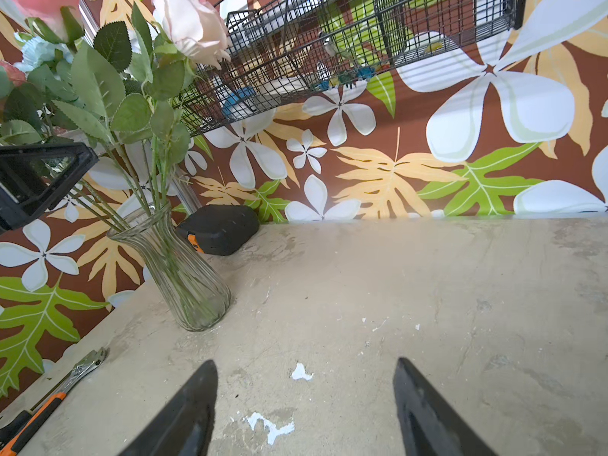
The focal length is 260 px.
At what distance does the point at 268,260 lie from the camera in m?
0.576

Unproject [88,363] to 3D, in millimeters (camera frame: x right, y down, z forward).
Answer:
(-410, 241, 485)

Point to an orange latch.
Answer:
(195,243)

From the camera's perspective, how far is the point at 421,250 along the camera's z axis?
0.440 m

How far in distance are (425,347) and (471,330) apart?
58 mm

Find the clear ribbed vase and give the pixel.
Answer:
(177, 272)

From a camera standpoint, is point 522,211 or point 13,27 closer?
point 522,211

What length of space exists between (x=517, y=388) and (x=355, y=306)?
7.73 inches

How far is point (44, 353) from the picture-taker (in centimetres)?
57.8

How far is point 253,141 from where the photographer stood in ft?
2.066

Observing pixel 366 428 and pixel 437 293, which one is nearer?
pixel 366 428

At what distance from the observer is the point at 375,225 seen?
0.542 metres

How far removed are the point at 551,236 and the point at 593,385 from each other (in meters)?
0.209

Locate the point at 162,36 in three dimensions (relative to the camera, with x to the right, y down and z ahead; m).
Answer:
(-0.151, -0.190, 0.271)

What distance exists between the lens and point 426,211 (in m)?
0.532

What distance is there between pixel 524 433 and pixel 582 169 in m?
0.370

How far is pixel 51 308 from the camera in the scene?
58.7cm

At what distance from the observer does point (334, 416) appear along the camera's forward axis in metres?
0.286

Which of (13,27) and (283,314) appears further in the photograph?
(13,27)
